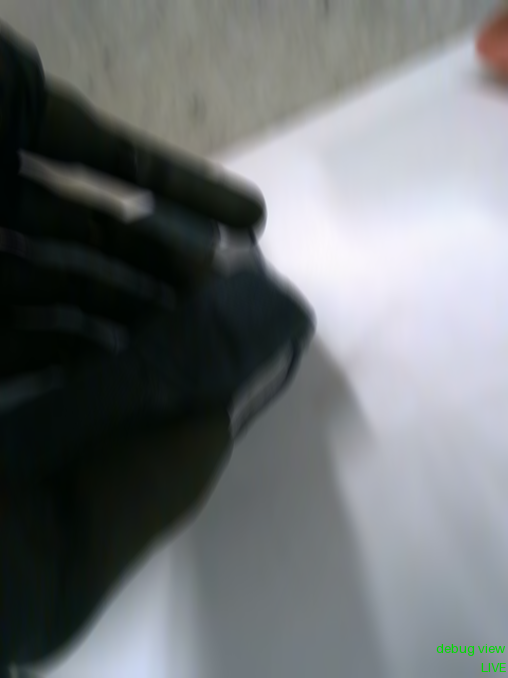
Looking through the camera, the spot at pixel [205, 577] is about 0.175 m away.
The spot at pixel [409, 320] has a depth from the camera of 0.226 m.
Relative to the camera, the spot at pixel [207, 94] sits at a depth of 0.584 m.
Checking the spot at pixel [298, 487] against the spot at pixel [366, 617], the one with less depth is the spot at pixel [366, 617].
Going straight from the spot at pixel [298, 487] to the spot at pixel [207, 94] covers 0.580 m.
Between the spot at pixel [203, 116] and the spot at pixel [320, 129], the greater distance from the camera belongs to the spot at pixel [203, 116].
